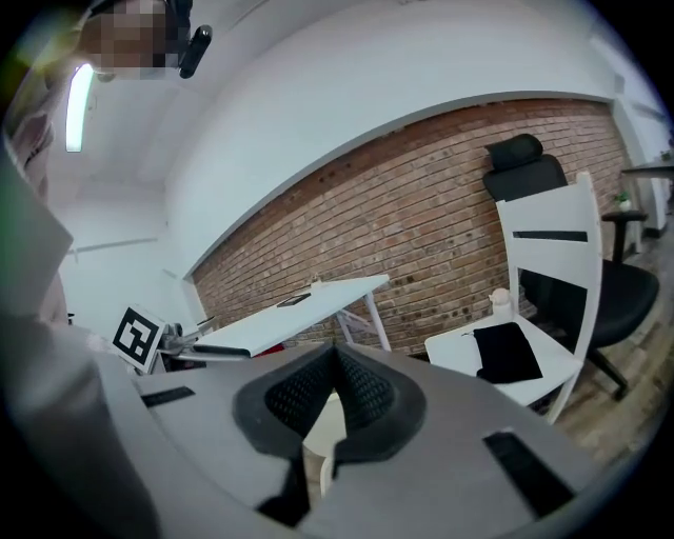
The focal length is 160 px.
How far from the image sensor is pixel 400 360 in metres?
0.08

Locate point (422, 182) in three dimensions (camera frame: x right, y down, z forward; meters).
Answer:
(0.447, -0.443, 0.734)

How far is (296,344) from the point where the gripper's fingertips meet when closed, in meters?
1.34

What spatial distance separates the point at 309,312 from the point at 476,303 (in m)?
0.91

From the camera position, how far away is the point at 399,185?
0.78m

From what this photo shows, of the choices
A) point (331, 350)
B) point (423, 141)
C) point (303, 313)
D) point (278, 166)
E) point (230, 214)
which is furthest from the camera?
point (230, 214)

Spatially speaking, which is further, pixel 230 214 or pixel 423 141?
pixel 230 214

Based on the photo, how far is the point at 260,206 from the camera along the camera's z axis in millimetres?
1054

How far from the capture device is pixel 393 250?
33.61 inches

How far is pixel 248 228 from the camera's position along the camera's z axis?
1.22 m

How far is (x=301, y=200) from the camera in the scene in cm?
99.9

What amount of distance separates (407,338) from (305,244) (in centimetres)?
89.3

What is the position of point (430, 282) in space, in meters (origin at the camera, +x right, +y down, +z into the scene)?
(0.506, 0.093, 0.810)

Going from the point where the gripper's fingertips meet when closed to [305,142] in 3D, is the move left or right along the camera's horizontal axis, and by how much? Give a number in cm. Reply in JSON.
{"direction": "left", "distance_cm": 18.3}

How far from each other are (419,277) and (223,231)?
1494 mm

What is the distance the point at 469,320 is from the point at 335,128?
1.32 metres

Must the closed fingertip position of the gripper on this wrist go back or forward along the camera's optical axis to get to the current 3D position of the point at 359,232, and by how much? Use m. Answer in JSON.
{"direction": "forward", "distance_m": 0.798}

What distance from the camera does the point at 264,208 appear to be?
3.677 feet

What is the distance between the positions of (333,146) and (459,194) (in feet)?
2.34

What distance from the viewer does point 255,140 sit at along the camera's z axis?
0.90m

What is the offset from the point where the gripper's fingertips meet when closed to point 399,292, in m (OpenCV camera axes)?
(0.359, 0.098, 0.775)

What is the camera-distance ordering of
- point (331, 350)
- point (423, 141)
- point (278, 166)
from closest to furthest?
point (331, 350)
point (423, 141)
point (278, 166)

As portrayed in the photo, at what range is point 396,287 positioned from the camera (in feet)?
2.90

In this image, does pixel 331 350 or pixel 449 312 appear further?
pixel 449 312

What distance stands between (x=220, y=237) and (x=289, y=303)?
1.06 meters

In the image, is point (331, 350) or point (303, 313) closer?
point (331, 350)

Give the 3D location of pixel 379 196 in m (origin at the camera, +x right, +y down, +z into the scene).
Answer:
(0.227, -0.386, 0.828)
